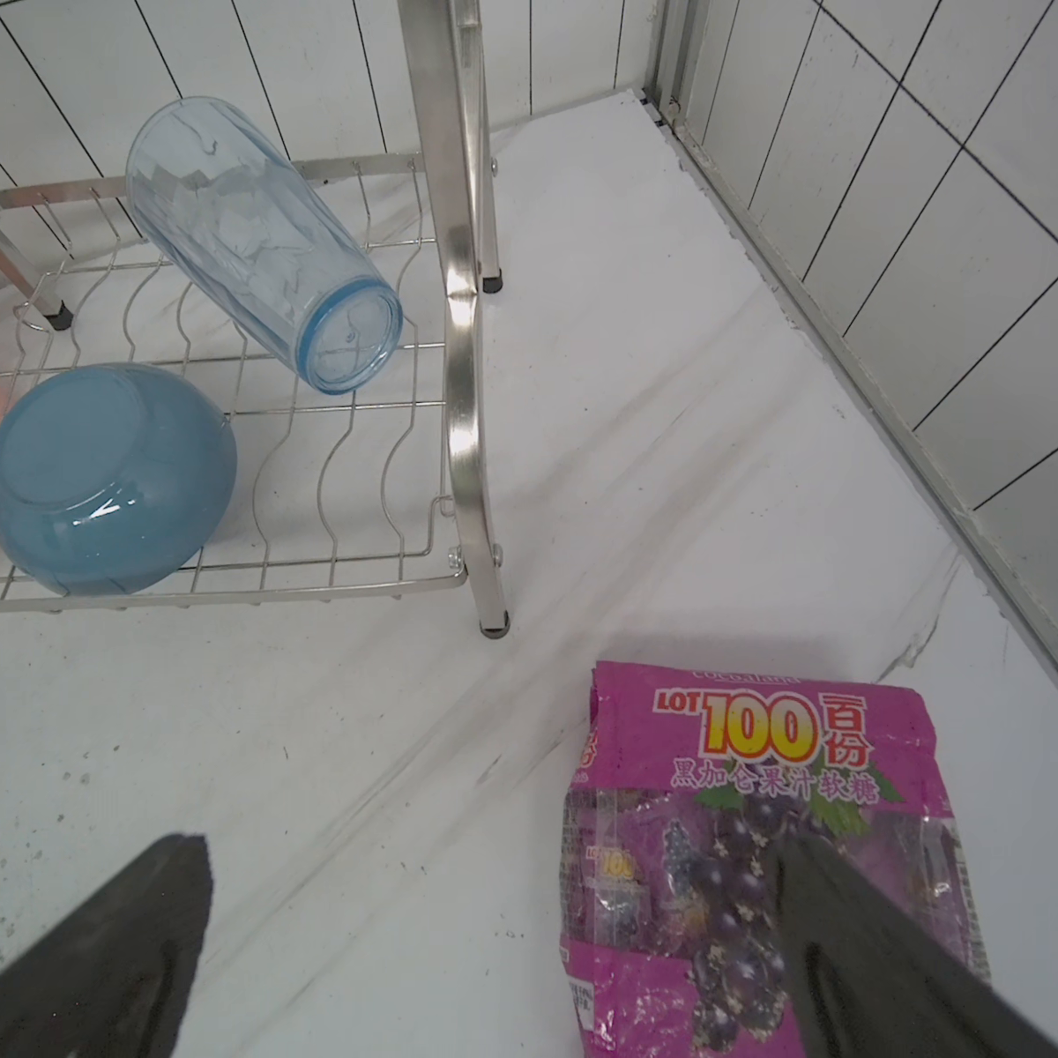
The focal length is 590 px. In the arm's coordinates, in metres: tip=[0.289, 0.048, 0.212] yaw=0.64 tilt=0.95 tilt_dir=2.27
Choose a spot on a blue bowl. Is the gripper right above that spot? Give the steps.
Blue bowl: at (111, 472)
Spot straight below the gripper: (534, 862)
Gap right in the picture: about -0.177 m
Gap up in the picture: about 0.138 m
Picture right, in the arm's axes = (cos(yaw), sin(yaw)) = (cos(0.64), sin(0.64)) = (0.802, 0.597)
Picture up, in the arm's axes = (-sin(yaw), cos(yaw)) = (-0.597, 0.802)
Move = gap right * picture right + gap up * picture up = -0.177 * (0.802, 0.597) + 0.138 * (-0.597, 0.802) = (-0.224, 0.005) m
New position = tip + move = (0.289, 0.048) + (-0.224, 0.005) = (0.065, 0.053) m
Distance to move = sqrt((-0.224)^2 + 0.005^2) = 0.224 m
Lined up (within 0.02 m)? 0.224 >= 0.02, so no
